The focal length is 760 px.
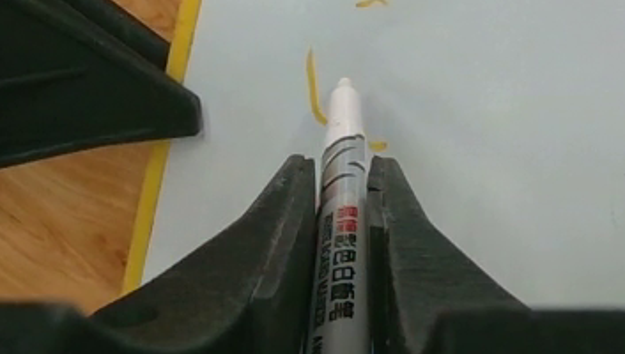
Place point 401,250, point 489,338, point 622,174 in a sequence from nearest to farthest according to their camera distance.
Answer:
point 489,338 → point 401,250 → point 622,174

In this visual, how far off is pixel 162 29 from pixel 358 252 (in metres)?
0.33

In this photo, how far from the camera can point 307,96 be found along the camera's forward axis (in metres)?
0.22

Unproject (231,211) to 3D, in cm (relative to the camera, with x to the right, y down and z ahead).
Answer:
(-2.4, 1.0, 24.3)

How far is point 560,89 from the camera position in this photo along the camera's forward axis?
0.20 meters

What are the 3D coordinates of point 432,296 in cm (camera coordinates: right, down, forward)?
(1.3, 1.3, 8.4)

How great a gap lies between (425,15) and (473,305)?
13.0cm

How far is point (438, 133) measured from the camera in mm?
211

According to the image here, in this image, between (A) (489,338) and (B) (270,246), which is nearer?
(A) (489,338)

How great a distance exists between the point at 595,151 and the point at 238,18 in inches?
4.13

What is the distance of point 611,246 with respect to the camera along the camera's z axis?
21.0cm

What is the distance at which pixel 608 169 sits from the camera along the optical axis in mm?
200

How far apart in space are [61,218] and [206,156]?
169 millimetres

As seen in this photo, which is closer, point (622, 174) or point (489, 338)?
point (489, 338)

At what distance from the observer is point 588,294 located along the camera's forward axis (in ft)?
0.72

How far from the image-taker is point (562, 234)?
8.37 inches

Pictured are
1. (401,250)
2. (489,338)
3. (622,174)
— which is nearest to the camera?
(489,338)

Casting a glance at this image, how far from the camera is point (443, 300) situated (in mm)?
84

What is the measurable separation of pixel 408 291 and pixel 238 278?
2.0 cm

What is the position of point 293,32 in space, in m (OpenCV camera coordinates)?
(-0.005, -0.040, 0.210)

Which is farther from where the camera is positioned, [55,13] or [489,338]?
[55,13]

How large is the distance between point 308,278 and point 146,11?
33.6 cm

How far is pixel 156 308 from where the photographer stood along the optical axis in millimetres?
81
